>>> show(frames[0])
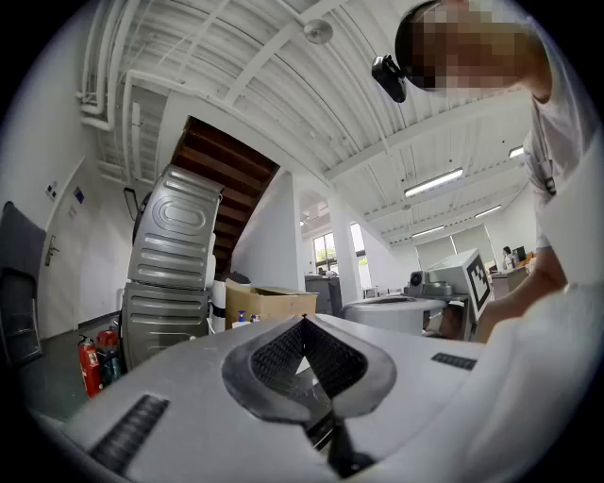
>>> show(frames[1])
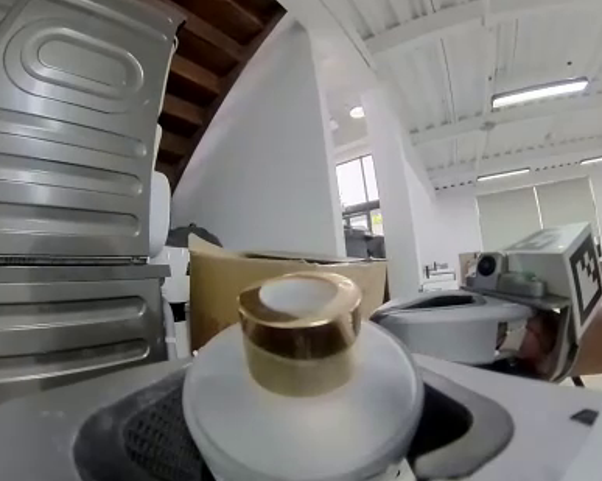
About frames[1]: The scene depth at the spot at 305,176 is 1.25 metres.
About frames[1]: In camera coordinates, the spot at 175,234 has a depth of 1.30 metres.
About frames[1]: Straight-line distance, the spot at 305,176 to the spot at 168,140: 1.28 metres.
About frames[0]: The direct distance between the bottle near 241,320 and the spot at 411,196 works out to 3.95 metres.
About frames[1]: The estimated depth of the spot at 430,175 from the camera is 4.79 metres.
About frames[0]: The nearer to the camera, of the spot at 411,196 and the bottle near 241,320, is the bottle near 241,320.
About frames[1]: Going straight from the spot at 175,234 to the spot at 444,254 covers 6.54 metres.
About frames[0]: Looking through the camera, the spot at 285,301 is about 0.89 metres away.
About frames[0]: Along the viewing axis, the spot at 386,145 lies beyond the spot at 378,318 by 1.38 metres.
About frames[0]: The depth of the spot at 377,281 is 5.84 metres.
